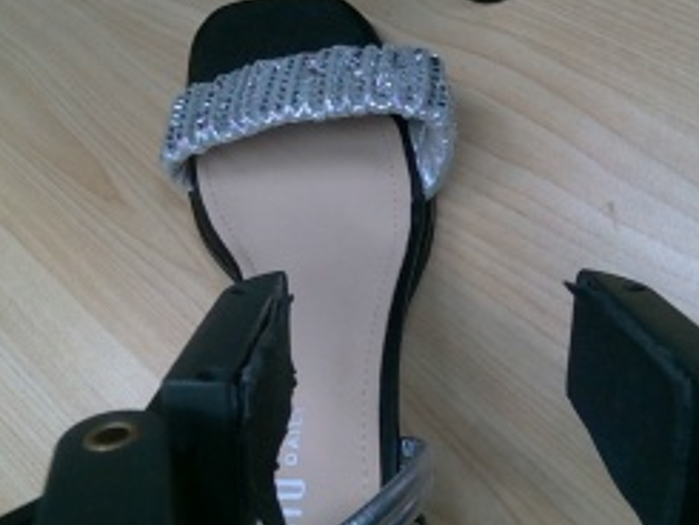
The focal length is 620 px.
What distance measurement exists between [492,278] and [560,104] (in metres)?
0.068

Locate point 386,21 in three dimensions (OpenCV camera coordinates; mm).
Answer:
(15, -95, 245)

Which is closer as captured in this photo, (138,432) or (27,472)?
(138,432)

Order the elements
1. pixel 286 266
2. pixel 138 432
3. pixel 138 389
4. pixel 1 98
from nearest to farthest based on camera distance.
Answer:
pixel 138 432
pixel 286 266
pixel 138 389
pixel 1 98

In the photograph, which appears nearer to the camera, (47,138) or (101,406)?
(101,406)

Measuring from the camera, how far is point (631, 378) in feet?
0.265

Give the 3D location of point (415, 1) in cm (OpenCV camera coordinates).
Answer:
(2.6, -10.3, 24.5)

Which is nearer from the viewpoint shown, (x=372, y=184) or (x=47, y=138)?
(x=372, y=184)

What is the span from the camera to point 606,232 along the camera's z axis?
19.7cm

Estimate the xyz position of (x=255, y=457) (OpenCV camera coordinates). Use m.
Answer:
(-0.011, 0.024, 0.076)

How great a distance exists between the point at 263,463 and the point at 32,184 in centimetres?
22.6

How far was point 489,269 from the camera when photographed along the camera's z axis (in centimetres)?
20.3

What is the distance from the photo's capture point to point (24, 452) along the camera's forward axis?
22.5 centimetres

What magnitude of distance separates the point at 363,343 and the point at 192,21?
174 mm

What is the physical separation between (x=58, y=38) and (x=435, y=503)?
25.5 cm

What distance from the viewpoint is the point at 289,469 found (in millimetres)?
154

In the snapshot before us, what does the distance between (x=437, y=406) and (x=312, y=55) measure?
11.9 cm

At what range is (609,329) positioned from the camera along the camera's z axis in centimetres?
8.7

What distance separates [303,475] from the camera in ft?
0.500

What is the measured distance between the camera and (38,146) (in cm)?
26.8

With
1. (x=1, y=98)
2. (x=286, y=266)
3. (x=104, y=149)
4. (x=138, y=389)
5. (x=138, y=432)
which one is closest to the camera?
(x=138, y=432)

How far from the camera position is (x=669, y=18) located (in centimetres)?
21.6

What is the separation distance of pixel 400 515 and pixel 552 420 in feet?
0.244
